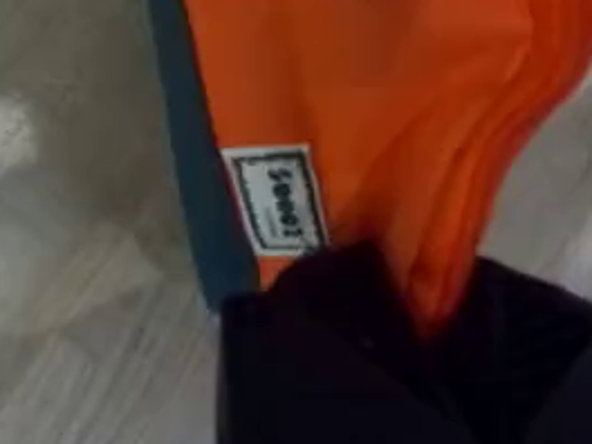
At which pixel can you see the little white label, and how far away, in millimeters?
(272, 202), 188 millimeters

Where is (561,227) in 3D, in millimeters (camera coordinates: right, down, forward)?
(91, 2, 295)

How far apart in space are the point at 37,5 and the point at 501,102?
130 millimetres

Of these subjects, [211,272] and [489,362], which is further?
[211,272]

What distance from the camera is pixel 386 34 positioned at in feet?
0.56

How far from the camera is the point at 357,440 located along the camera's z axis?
0.13 metres

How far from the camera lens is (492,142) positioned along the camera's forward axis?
16.9cm

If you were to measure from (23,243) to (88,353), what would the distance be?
3.8 cm

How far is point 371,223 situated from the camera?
0.18 meters

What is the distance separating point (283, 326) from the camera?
157 mm

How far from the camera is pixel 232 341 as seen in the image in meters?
0.15

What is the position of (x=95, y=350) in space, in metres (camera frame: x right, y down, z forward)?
(-0.059, 0.038, 0.237)

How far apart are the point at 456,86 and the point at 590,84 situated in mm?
143

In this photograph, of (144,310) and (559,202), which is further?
(559,202)

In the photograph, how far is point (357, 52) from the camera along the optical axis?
17.3 cm

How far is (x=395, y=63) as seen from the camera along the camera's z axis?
17.1 cm

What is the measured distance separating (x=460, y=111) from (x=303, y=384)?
65 millimetres

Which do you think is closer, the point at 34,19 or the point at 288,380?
the point at 288,380
